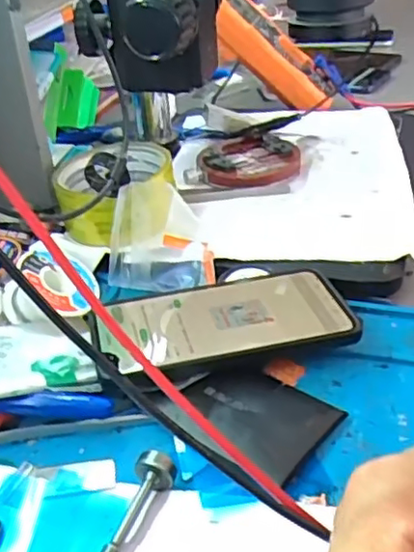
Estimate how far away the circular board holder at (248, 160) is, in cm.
57.2
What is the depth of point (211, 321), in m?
0.38
